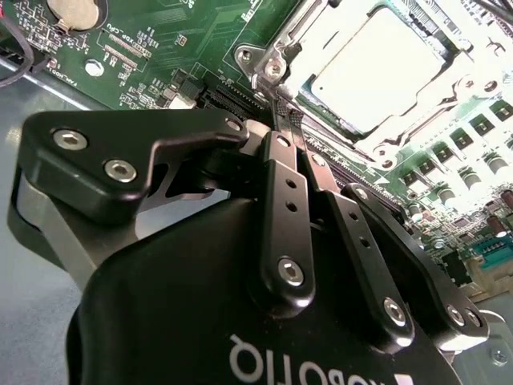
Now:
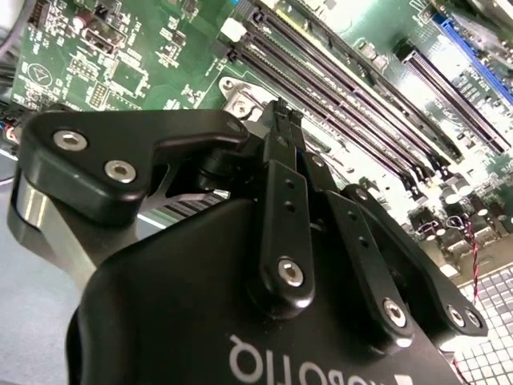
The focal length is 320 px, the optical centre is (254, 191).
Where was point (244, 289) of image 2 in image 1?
on the gripper
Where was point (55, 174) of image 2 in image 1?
on the gripper
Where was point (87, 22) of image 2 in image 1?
out of view
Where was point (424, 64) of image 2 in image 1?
out of view
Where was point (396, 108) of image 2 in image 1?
out of view
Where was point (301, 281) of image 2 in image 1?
on the gripper
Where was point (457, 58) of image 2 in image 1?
out of view
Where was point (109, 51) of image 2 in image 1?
out of view
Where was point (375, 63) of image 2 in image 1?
out of view
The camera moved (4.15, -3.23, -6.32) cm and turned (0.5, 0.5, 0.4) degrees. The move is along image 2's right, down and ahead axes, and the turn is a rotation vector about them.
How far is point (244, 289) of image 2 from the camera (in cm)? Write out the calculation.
In image 1: it moves with the camera, so can't triangulate
Estimated depth ≈ 6.9 cm
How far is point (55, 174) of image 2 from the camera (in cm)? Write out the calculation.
In image 1: it moves with the camera, so can't triangulate
Estimated depth ≈ 6.8 cm
